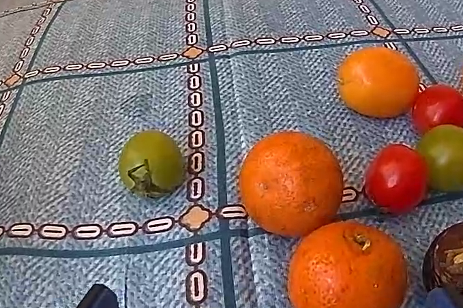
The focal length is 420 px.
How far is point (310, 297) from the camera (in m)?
0.123
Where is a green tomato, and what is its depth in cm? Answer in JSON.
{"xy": [150, 161], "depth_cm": 16.6}
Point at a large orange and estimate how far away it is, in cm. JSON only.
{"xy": [347, 272], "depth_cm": 11.9}
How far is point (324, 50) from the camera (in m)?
0.257
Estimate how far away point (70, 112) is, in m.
0.220
